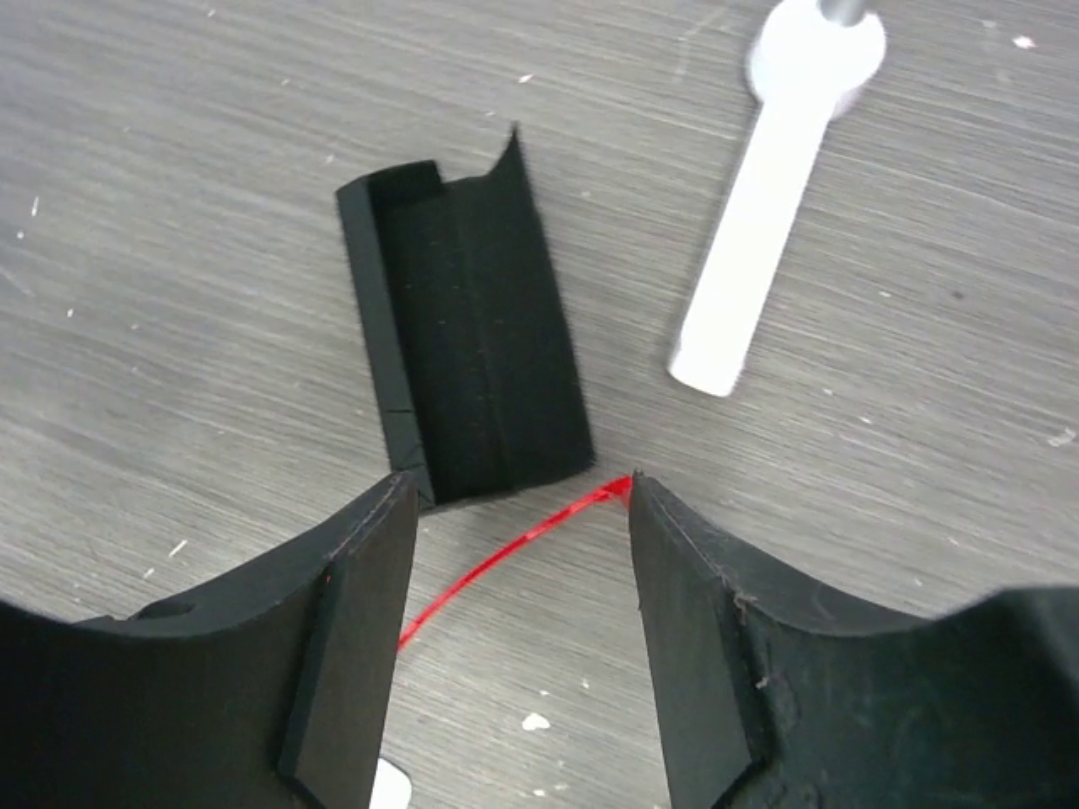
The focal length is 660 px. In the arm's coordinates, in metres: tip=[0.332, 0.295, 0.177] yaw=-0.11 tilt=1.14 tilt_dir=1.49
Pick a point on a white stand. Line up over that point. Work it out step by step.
White stand: at (811, 66)
Where the gripper would land: (546, 541)
Offset right in the image ≈ 0.129 m
Offset up in the image ≈ 0.217 m
Image right, in the arm's axes = (cos(yaw), sin(yaw)) = (cos(-0.11), sin(-0.11)) = (0.994, -0.110)
Image up, in the arm's axes = (-sin(yaw), cos(yaw)) = (0.110, 0.994)
Move = offset right × image right + offset up × image up = 0.129 × (0.994, -0.110) + 0.217 × (0.110, 0.994) = (0.152, 0.202) m
New position = tip + move = (0.332, 0.295) + (0.152, 0.202) = (0.484, 0.497) m
Distance to move = √(0.152² + 0.202²) = 0.253 m
Lined up before moving (within 0.02 m)? 0.253 ≥ 0.02, so no
